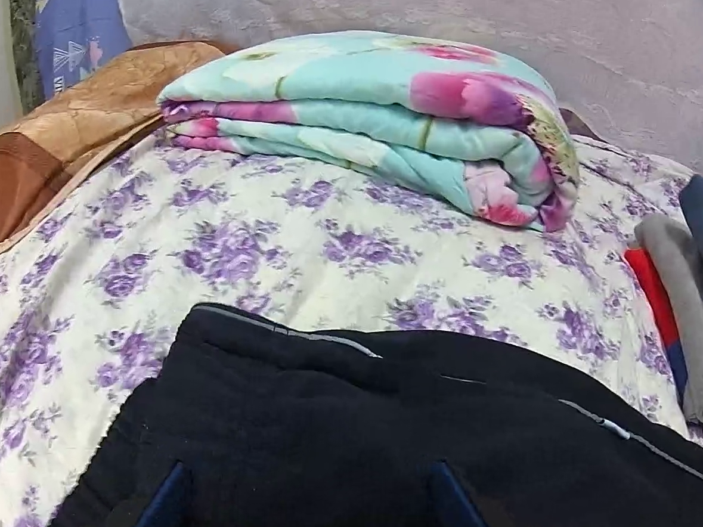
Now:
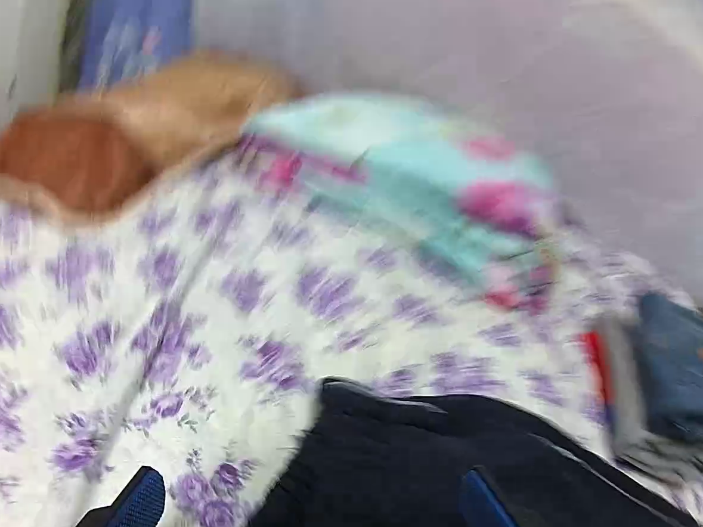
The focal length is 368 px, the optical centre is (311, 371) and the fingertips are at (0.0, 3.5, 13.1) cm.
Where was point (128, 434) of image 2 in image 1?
out of view
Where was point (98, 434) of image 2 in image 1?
out of view
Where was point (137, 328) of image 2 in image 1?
out of view
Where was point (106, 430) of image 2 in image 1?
out of view
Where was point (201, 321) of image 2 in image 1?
[67, 325]
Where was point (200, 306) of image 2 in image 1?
[70, 307]
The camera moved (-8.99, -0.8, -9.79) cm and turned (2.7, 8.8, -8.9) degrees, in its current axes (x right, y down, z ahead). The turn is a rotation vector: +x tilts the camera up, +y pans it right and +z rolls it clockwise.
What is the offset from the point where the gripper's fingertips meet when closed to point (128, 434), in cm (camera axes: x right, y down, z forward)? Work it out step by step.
Match in image 1: out of view, so can't triangulate
Depth by eye ≈ 19.7 cm
Right of the camera ≈ -10.9 cm
Down from the camera ≈ 3.8 cm
Offset = (right, down, depth) - fingertips = (-10.9, 3.8, 19.7) - (0.0, 3.5, 13.1) = (-10.9, 0.3, 6.6) cm
Is that point where the fingertips would close? no
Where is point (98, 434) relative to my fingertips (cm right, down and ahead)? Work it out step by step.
Match in image 1: out of view, so can't triangulate
Depth by eye ≈ 17.8 cm
Right of the camera ≈ -11.9 cm
Down from the camera ≈ 3.6 cm
Offset = (right, down, depth) - fingertips = (-11.9, 3.6, 17.8) - (0.0, 3.5, 13.1) = (-11.9, 0.1, 4.7) cm
Is that point where the fingertips would close? no
